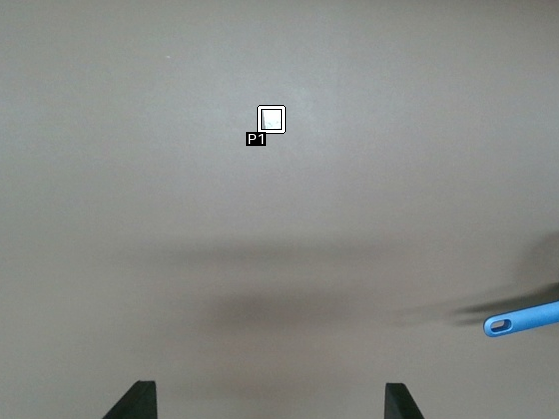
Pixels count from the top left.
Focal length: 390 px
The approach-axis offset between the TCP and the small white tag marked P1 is 38.5 centimetres.
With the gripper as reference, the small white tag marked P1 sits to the left.
